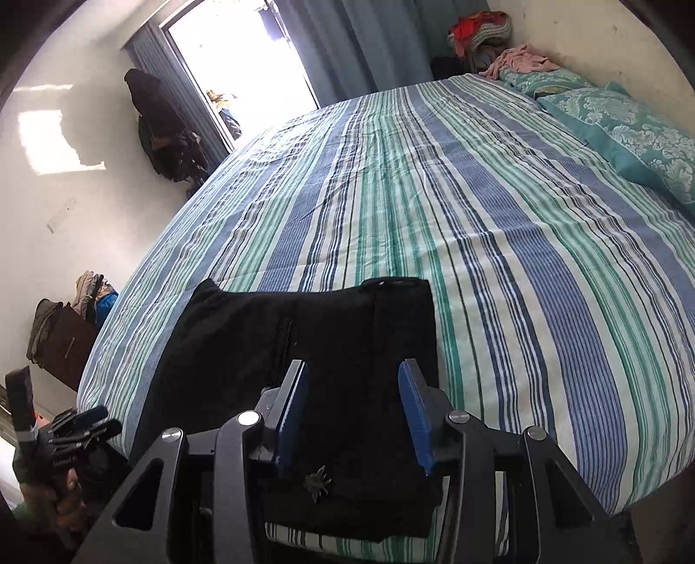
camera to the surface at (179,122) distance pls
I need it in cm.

158.5 cm

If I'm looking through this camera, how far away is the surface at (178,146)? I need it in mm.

1716 mm

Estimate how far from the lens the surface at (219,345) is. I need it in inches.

8.6 in

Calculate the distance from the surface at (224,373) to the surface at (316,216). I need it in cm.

31.9 cm

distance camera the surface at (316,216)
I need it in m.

0.441 m

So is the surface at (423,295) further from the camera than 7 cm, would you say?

Yep

